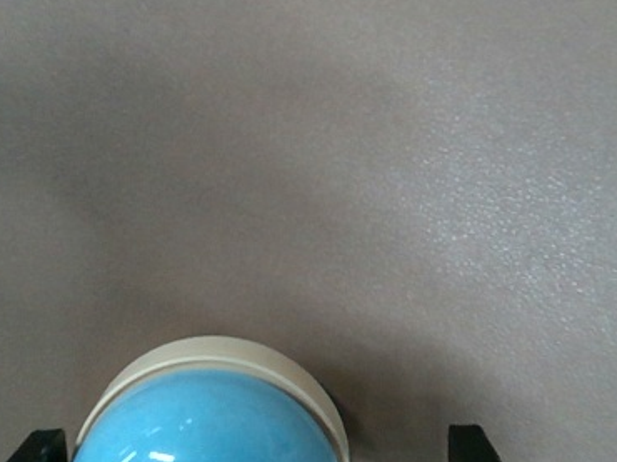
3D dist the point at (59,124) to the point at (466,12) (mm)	94
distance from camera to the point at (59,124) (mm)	143
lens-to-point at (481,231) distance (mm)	149
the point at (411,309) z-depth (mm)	151
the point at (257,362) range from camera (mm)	143
